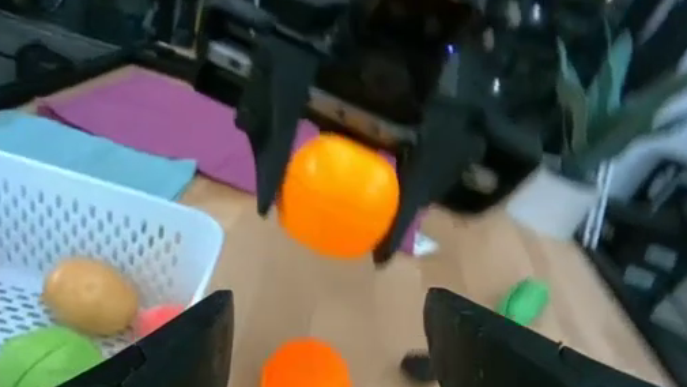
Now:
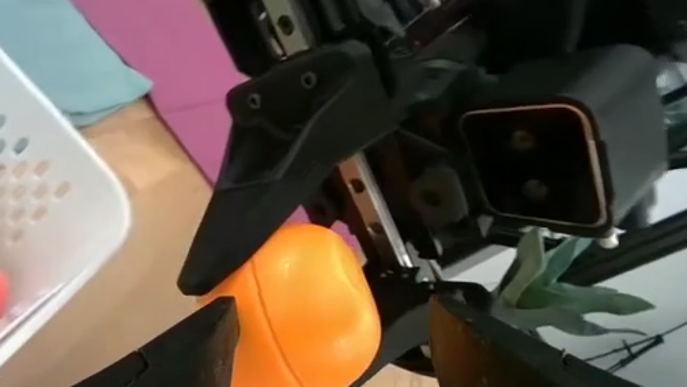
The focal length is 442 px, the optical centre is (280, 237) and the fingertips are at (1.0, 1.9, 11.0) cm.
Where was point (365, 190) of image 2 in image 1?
[348, 113]
